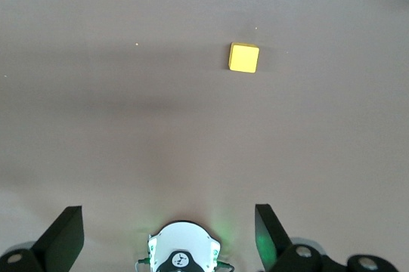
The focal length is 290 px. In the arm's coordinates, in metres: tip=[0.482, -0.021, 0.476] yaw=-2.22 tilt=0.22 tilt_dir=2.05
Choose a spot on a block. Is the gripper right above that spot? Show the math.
Block: pixel (244, 57)
Spot straight below the gripper: (202, 61)
Offset right in the image ~ 0.084 m
Offset up in the image ~ 0.016 m
Image right, in the arm's axes = (cos(yaw), sin(yaw)) = (cos(-2.22), sin(-2.22)) = (-0.605, -0.797)
Image up, in the arm's axes = (-sin(yaw), cos(yaw)) = (0.797, -0.605)
Move = offset right * image right + offset up * image up = 0.084 * (-0.605, -0.797) + 0.016 * (0.797, -0.605) = (-0.038, -0.077) m
Target = tip + move = (0.482, -0.021) + (-0.038, -0.077) = (0.444, -0.098) m
Length of the move = sqrt((-0.038)**2 + (-0.077)**2) = 0.086 m
Lined up (within 0.02 m)? 0.086 >= 0.02, so no
